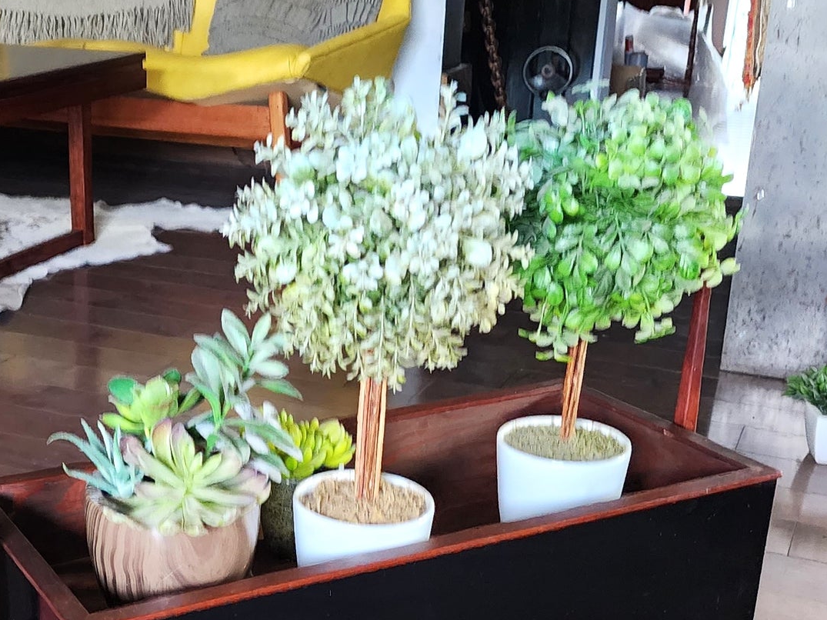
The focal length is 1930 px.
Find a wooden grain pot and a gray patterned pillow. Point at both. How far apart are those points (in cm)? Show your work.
Wooden grain pot: at (164, 555), depth ≈ 196.4 cm
Gray patterned pillow: at (292, 8), depth ≈ 438.6 cm
Difference across the image ≈ 116.6 cm
Depth difference = 438.6 - 196.4 = 242.2 cm
Distance = √(difference across the image² + depth difference²) = √(116.6² + 242.2²) = 268.8 cm
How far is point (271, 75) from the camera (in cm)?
394.8
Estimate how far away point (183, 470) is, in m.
1.96
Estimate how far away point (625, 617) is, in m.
2.13
